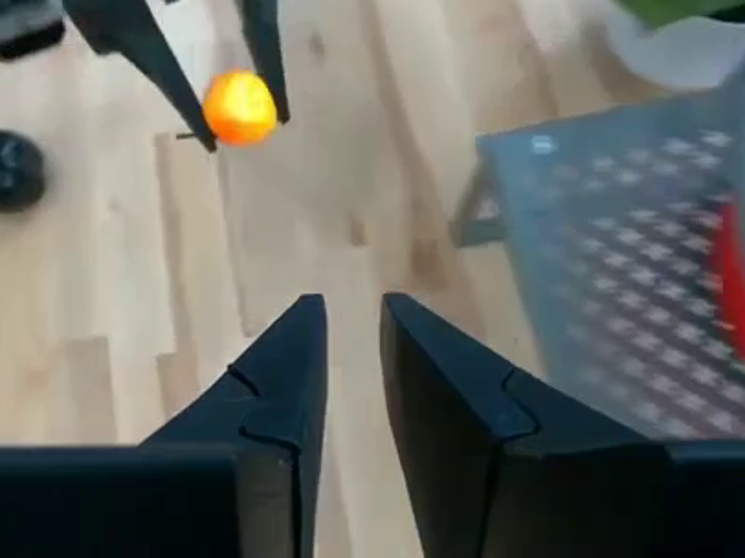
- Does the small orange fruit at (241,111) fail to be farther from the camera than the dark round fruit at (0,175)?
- Yes
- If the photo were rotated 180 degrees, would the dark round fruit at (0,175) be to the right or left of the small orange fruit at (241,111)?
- Right
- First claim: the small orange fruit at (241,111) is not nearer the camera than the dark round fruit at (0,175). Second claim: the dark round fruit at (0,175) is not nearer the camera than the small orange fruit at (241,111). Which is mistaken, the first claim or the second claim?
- The first claim
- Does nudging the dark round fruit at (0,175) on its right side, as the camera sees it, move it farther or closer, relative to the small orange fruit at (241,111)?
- Farther
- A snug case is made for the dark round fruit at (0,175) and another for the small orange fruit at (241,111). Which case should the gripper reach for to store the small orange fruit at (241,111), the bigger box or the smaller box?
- The smaller box
